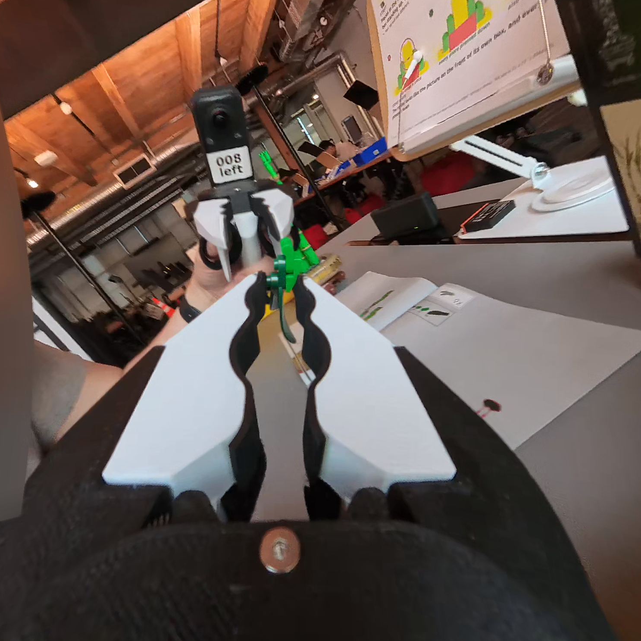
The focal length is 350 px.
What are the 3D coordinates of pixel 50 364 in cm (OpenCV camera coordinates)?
(-31.5, 5.0, 37.6)

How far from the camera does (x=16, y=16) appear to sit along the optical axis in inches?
84.00

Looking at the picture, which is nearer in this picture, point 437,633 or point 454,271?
point 437,633

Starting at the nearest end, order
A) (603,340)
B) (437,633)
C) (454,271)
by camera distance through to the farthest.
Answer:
(437,633) < (603,340) < (454,271)

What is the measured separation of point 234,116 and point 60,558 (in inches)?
12.91

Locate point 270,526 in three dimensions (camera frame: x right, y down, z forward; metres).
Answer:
(-0.008, 0.031, 0.054)

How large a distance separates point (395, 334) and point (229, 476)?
0.286m

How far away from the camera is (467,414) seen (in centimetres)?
8.0

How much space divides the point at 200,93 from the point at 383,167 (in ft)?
10.169

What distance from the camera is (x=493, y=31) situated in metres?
0.289

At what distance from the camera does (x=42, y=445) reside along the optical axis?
361 millimetres

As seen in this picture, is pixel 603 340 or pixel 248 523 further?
pixel 603 340

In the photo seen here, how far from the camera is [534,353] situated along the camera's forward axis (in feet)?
0.798

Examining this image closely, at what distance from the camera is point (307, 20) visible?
181.92 inches

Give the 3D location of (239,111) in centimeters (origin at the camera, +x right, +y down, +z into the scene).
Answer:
(-7.2, -18.4, 29.1)

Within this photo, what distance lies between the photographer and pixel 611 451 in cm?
17.2

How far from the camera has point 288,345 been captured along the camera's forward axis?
1.600ft

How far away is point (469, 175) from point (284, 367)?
11.927ft

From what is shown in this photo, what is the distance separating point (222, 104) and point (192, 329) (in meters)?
0.269

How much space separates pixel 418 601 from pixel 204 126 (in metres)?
0.342

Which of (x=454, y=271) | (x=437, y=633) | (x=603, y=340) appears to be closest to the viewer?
(x=437, y=633)

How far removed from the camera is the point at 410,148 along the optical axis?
0.408 meters
